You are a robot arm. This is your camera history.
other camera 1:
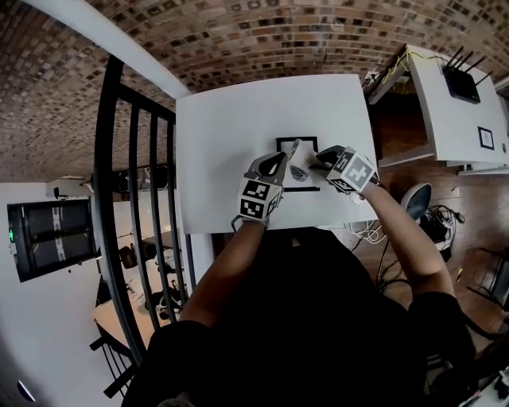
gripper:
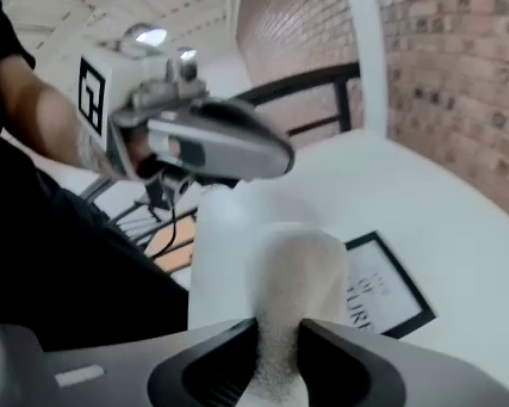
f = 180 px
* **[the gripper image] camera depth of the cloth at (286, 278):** 103mm
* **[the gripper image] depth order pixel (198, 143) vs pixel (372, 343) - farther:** pixel (198, 143)
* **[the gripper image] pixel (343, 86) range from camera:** 710mm
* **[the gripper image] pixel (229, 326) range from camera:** 87mm
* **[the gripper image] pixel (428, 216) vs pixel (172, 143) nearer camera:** pixel (172, 143)
